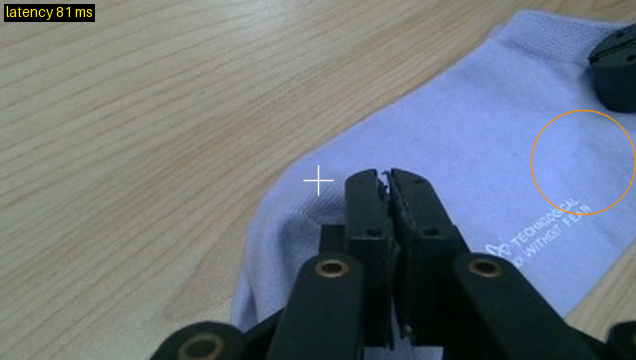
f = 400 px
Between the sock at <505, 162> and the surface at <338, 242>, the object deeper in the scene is the sock at <505, 162>.
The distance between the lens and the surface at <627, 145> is 13cm.
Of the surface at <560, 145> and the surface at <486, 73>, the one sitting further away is the surface at <486, 73>.
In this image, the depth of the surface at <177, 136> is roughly 14cm.
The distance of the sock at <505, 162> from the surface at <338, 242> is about 7cm.
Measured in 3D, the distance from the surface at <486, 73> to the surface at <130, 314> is 15cm.
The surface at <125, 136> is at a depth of 13cm.
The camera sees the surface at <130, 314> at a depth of 11cm.
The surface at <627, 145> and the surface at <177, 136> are 15cm apart.
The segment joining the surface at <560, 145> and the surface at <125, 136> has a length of 14cm.
